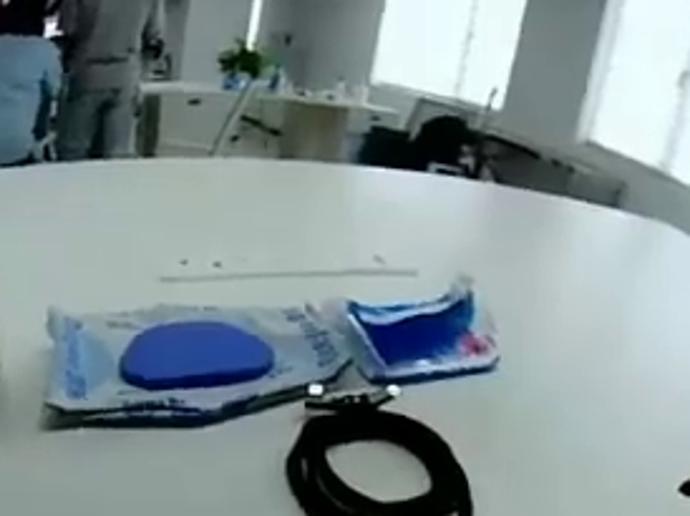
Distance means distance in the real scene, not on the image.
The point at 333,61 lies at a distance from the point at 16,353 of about 5.3 m.
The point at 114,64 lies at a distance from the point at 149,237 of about 2.1 m.
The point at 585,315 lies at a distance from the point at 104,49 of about 2.4 m.
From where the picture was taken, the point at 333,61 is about 5.2 m away.
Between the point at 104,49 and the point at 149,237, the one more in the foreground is the point at 149,237.
